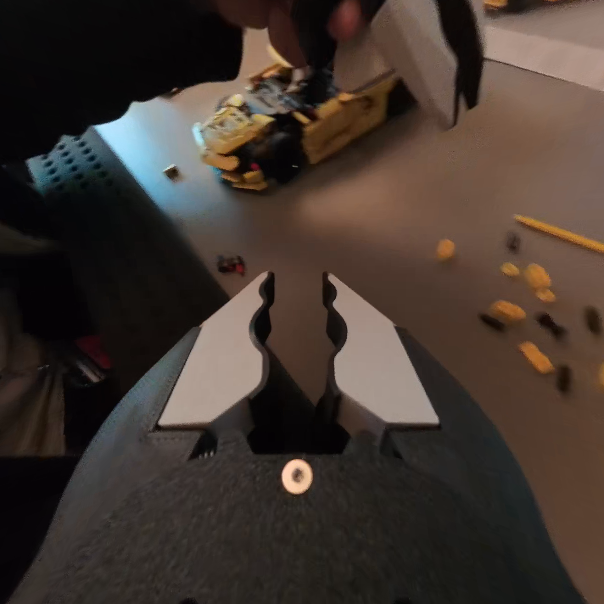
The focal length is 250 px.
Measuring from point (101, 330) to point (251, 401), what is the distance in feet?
0.650

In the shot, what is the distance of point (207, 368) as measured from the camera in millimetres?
78

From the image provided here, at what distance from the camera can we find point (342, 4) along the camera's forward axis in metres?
0.119

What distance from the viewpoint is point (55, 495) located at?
16.6 centimetres

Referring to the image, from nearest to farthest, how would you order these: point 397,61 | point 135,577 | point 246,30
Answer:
point 135,577 → point 397,61 → point 246,30

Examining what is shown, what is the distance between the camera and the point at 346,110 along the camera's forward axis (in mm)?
250

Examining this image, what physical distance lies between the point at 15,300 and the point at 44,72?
21.6 centimetres

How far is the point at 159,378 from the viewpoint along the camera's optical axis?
0.074m

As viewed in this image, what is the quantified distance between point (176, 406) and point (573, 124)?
1.310ft

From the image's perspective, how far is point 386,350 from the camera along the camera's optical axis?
0.084 metres

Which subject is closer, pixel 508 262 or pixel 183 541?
pixel 183 541

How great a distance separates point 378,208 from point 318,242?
66mm

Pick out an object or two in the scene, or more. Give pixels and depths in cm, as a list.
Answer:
- half-built yellow toy vehicle (287, 140): 24.0 cm

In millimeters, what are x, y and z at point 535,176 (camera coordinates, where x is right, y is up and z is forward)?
(209, 112, 226)

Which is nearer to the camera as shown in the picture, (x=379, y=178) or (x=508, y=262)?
(x=508, y=262)

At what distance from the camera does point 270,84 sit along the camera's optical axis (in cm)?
27.0

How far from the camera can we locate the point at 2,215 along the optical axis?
256 mm

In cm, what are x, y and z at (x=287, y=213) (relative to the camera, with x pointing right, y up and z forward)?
(-1.5, 8.9, 25.4)
